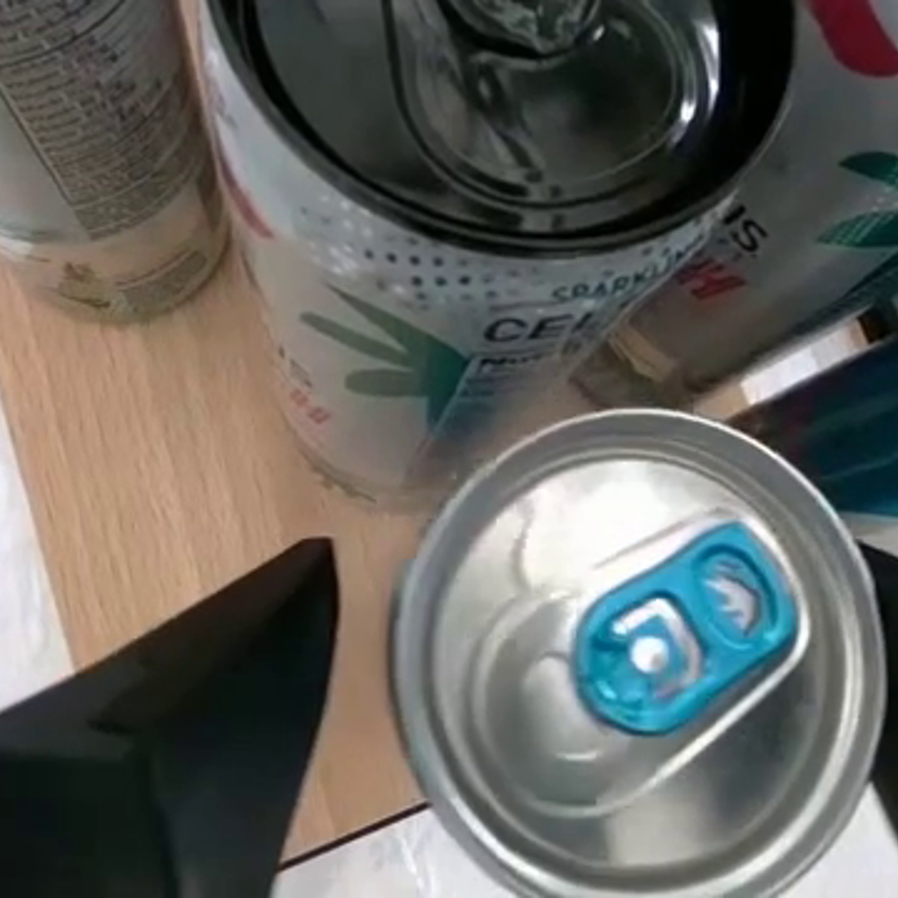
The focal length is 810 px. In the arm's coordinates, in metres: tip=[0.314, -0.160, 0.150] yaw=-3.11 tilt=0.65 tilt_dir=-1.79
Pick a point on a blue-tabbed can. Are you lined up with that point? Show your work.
Blue-tabbed can: at (634, 654)
Going straight down, the gripper lands at: (566, 584)
Gap right in the picture ≈ 0.000 m
Gap up in the picture ≈ -0.010 m
Picture right, in the arm's axes = (cos(yaw), sin(yaw)) = (cos(-3.11), sin(-3.11)) = (-1.000, -0.032)
Picture up, in the arm's axes = (-sin(yaw), cos(yaw)) = (0.032, -1.000)
Move = gap right · picture right + gap up · picture up = 0.000 · (-1.000, -0.032) + (-0.010) · (0.032, -1.000) = (0.000, 0.010) m
New position = tip + move = (0.314, -0.160) + (0.000, 0.010) = (0.314, -0.150) m
Distance to move = √(0.000² + 0.010²) = 0.010 m
Lined up (within 0.02 m)? 0.010 < 0.02, so yes
